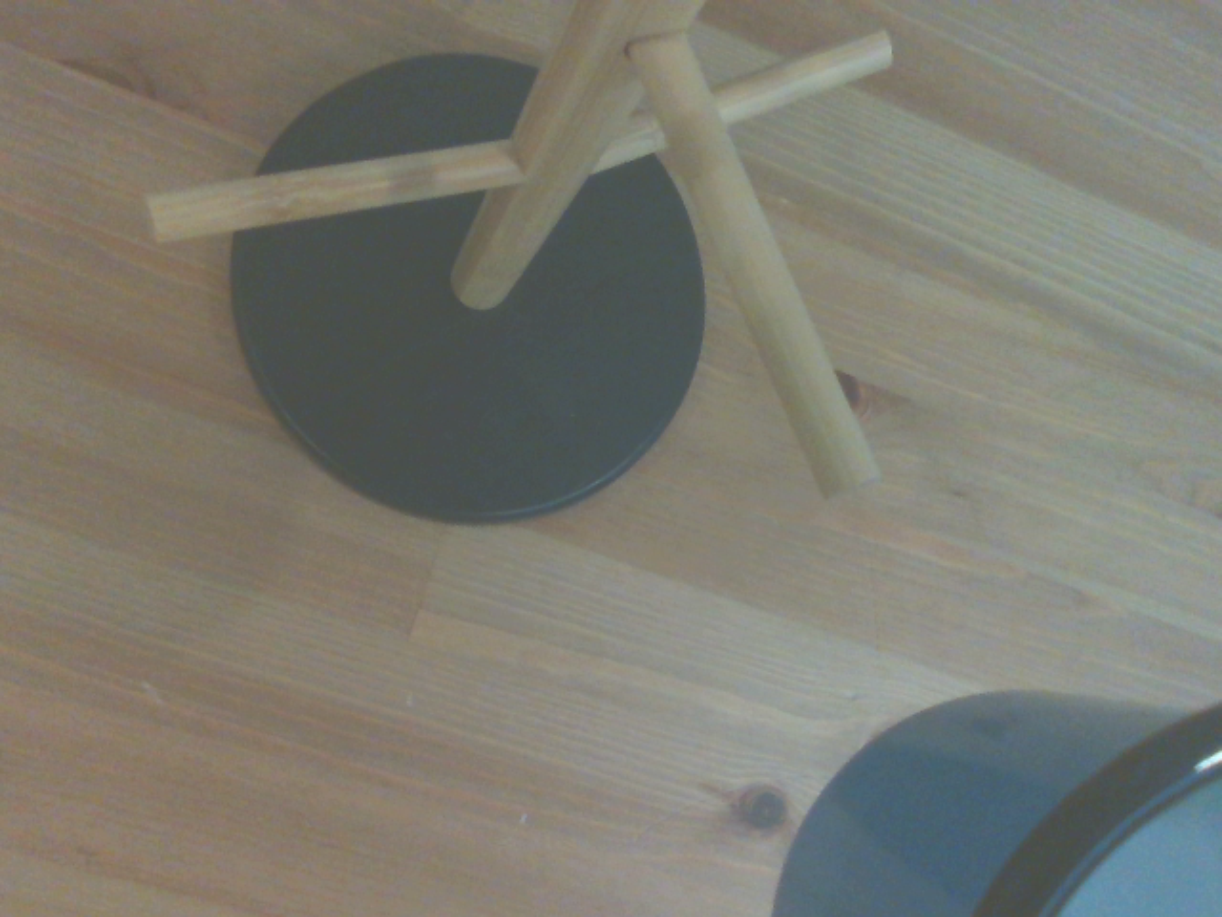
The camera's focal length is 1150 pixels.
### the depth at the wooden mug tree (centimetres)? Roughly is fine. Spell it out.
Thirty-six centimetres.

